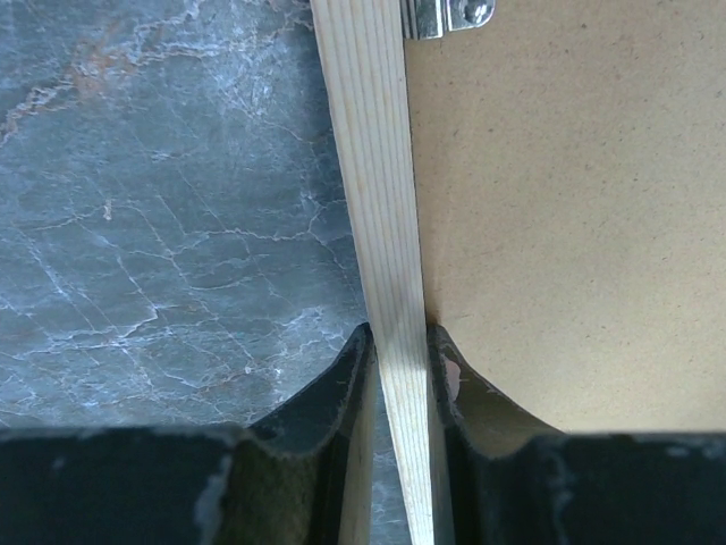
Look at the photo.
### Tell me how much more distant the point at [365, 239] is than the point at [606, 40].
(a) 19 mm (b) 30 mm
(b)

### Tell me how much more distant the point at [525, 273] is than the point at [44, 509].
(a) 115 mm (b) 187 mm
(a)

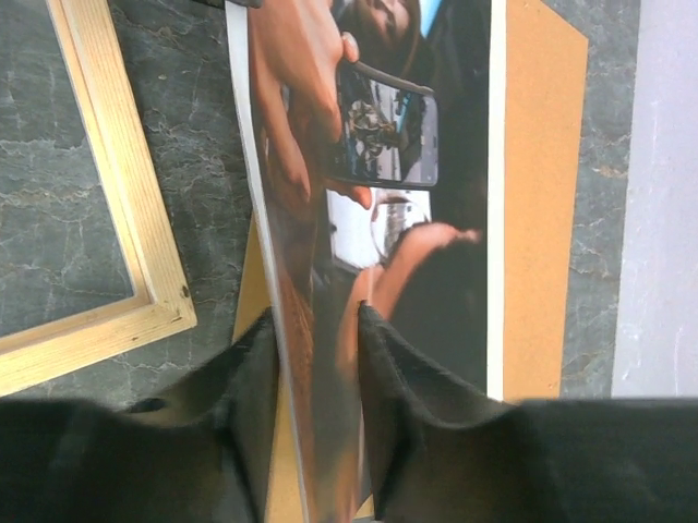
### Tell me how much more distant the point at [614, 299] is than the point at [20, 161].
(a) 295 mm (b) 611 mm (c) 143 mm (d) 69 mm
(a)

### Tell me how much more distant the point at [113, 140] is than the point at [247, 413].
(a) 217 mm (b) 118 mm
(b)

